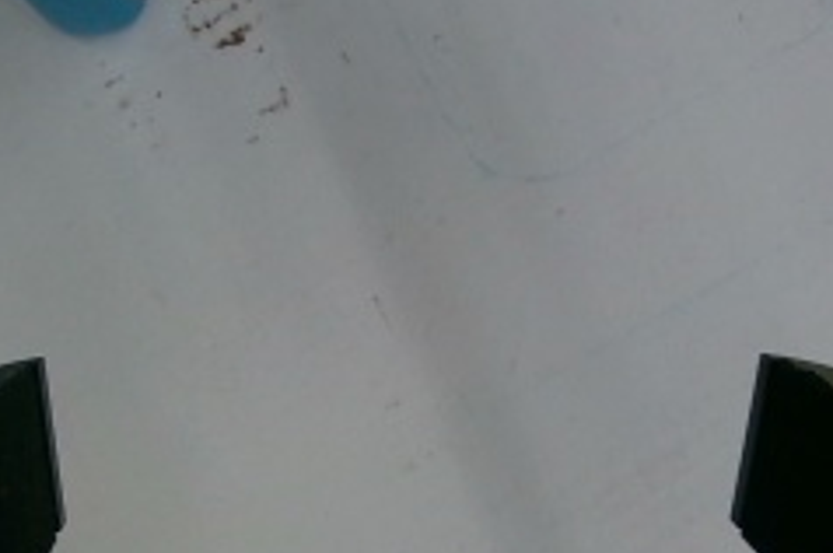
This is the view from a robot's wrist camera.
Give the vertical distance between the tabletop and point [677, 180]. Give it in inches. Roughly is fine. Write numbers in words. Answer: zero inches
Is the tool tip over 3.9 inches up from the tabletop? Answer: yes
